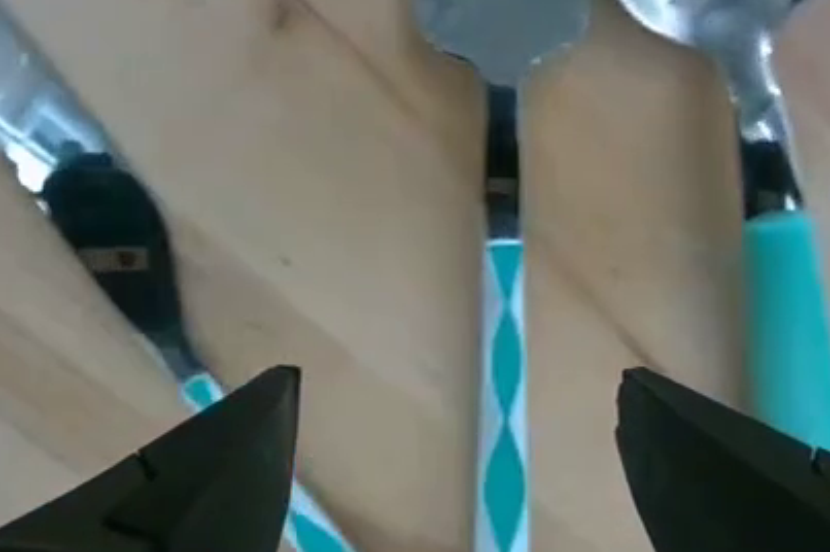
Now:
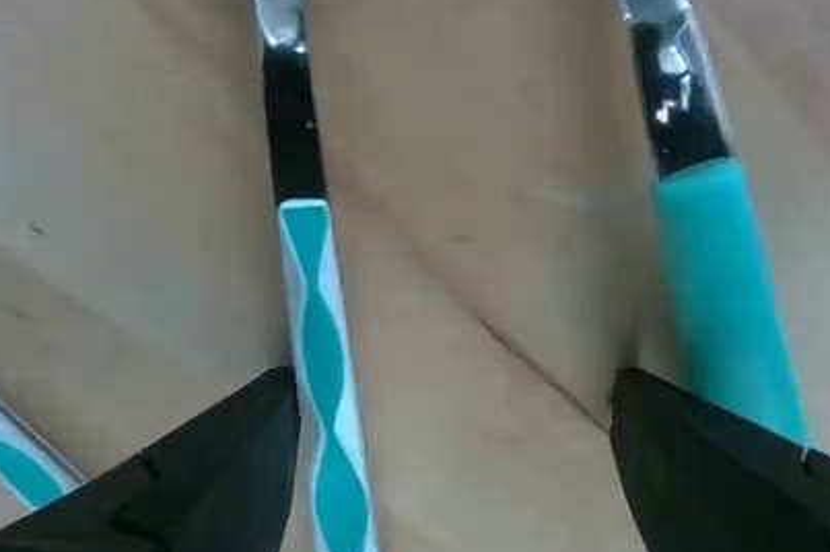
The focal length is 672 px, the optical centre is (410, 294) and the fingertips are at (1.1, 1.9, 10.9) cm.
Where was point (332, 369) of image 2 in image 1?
[512, 371]
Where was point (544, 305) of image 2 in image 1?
[674, 328]
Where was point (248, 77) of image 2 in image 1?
[471, 149]
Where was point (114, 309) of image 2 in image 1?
[336, 325]
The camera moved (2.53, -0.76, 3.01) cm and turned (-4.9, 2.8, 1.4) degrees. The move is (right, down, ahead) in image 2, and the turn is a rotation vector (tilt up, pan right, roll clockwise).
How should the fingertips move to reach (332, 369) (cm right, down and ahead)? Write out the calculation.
Same point in image 1: (512, 371)
Lens distortion: small
With the camera's turn undone = (512, 371) rotated by (4.9, -2.8, -1.4) degrees = (479, 311)
Shift in x = 479 - 332 = 147 px
Pixels from centre = 479 - 410 = 69 px
Depth = (focal length * move right - pixels from centre * move ahead) / shift = (672 * 2.53 - 69 * 3.01) / 147 = (1700.16 - 207.69) / 147 = 1492.47 / 147 = 10.2 cm
Right of the camera = (x - centre x) * depth / focal length = (332 - 410) * 10.2 / 672 = -1.2 cm
Down from the camera = (y - centre y) * depth / focal length = (369 - 294) * 10.2 / 672 = 1.1 cm
Offset = (right, down, depth) - fingertips = (-1.2, 1.1, 10.2) - (1.1, 1.9, 10.9) = (-2.3, -0.8, -0.7) cm
Would closing now pinch that exact spot? maybe
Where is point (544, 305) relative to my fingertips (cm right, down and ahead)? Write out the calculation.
Same point in image 1: (674, 328)
Lens distortion: small
With the camera's turn undone = (674, 328) rotated by (4.9, -2.8, -1.4) degrees = (637, 264)
Shift in x = 637 - 544 = 93 px
Pixels from centre = 637 - 410 = 227 px
Depth = (focal length * move right - pixels from centre * move ahead) / shift = (672 * 2.53 - 227 * 3.01) / 93 = (1700.16 - 683.27) / 93 = 1016.89 / 93 = 10.9 cm
Right of the camera = (x - centre x) * depth / focal length = (544 - 410) * 10.9 / 672 = 2.2 cm
Down from the camera = (y - centre y) * depth / focal length = (305 - 294) * 10.9 / 672 = 0.2 cm
Offset = (right, down, depth) - fingertips = (2.2, 0.2, 10.9) - (1.1, 1.9, 10.9) = (1.1, -1.7, 0.0) cm
Would closing now pinch that exact spot? maybe
